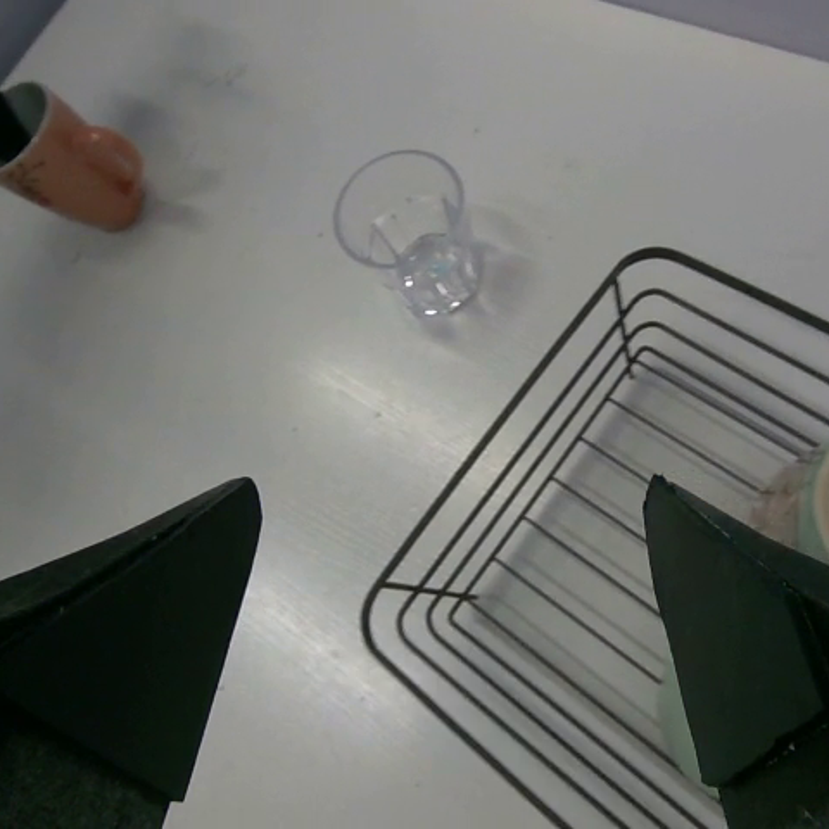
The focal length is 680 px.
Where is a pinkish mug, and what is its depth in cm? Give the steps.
Position in the image: (76, 168)
Edge pixels: (43, 206), (87, 124)
Apparent size = sqrt((87 - 43)**2 + (206 - 124)**2) = 93 px
Real size ~ 7.3 cm
Distance = focal length * real size / apparent size = 680 * 7.3 / 93 = 53.4 cm
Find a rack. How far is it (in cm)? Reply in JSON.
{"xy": [512, 612], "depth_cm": 41.9}
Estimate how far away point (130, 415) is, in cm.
52.5
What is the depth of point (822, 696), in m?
0.074
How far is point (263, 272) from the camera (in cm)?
53.6
